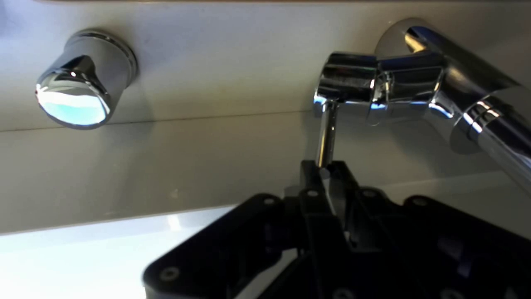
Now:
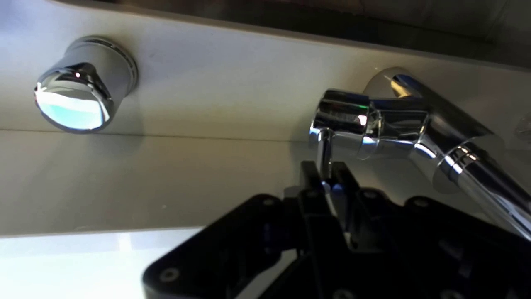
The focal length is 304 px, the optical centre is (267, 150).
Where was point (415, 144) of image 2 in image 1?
[430, 104]
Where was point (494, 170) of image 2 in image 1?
[519, 126]
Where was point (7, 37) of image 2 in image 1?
[8, 41]
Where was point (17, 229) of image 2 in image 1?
[45, 222]
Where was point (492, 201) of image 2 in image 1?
[515, 161]
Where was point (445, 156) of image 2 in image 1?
[463, 114]
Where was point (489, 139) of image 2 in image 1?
[514, 91]
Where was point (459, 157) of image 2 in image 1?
[480, 114]
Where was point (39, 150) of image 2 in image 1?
[59, 146]
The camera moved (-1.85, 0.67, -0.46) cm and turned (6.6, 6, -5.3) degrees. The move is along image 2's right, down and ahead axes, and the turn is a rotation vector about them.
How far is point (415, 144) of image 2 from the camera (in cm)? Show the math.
Same point in image 1: (430, 104)
Lens distortion: small
Corrected for the turn = (430, 104) rotated by (-6.6, -6, 5.3) degrees = (392, 154)
Parallax in x = 392 - 415 = -23 px
Pixels from centre = 392 - 267 = 125 px
Depth = (focal length × move right - pixels from centre × move ahead) / parallax = (304 × (-1.85) - 125 × (-0.46)) / (-23) = (-562.4 - (-57.5)) / (-23) = -504.9 / (-23) = 22.0 cm
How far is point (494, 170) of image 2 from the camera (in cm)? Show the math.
Same point in image 1: (519, 126)
Lens distortion: small
Corrected for the turn = (519, 126) rotated by (-6.6, -6, 5.3) degrees = (469, 182)
Parallax in x = 469 - 494 = -25 px
Pixels from centre = 469 - 267 = 202 px
Depth = (focal length × move right - pixels from centre × move ahead) / parallax = (304 × (-1.85) - 202 × (-0.46)) / (-25) = (-562.4 - (-92.92)) / (-25) = -469.48 / (-25) = 18.8 cm
